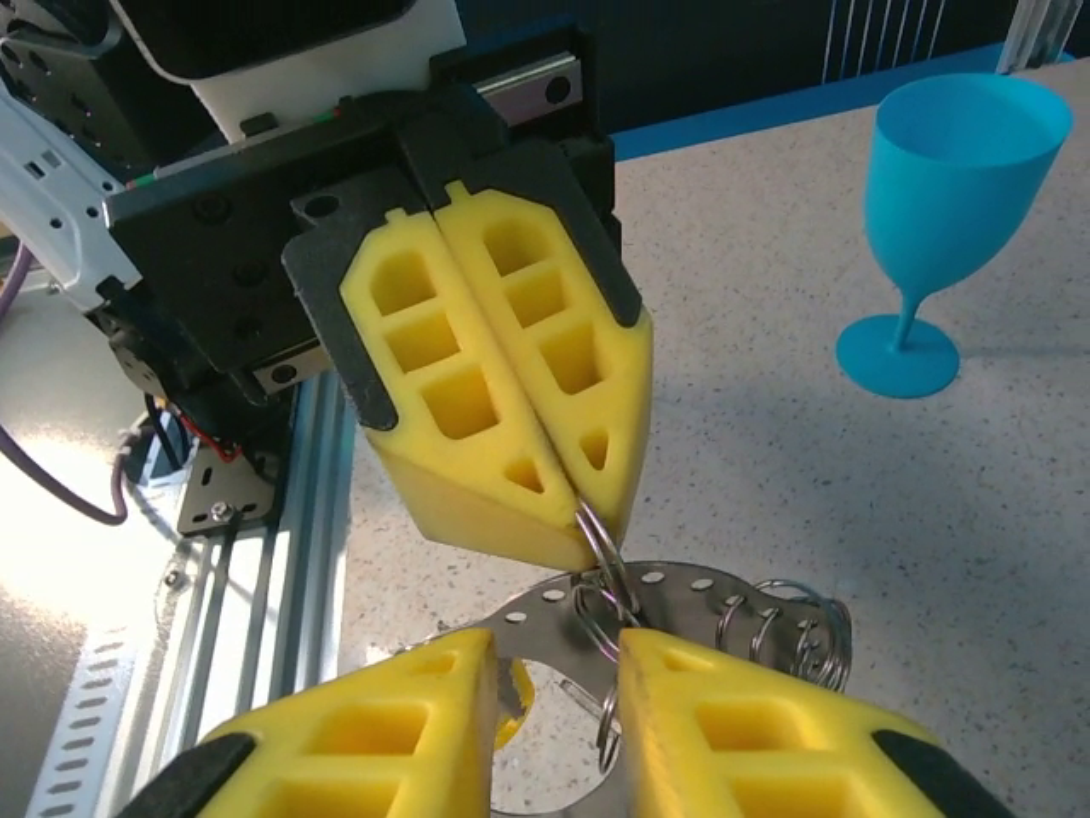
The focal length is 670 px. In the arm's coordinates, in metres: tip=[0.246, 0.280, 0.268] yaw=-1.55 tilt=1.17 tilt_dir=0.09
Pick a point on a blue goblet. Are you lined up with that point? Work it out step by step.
Blue goblet: pixel (966, 144)
Spot straight below the gripper: below the picture
Error right in the picture ≈ 0.204 m
Error up in the picture ≈ 0.303 m
Picture right, in the arm's axes = (cos(yaw), sin(yaw)) = (cos(-1.55), sin(-1.55)) = (0.021, -1.000)
Picture up, in the arm's axes = (-sin(yaw), cos(yaw)) = (1.000, 0.021)
Move = error right × picture right + error up × picture up = 0.204 × (0.021, -1.000) + 0.303 × (1.000, 0.021) = (0.307, -0.198) m
Target = tip + move = (0.246, 0.280) + (0.307, -0.198) = (0.553, 0.082) m
Distance to move = √(0.307² + (-0.198)²) = 0.365 m
Lined up (within 0.02 m)? 0.365 ≥ 0.02, so no
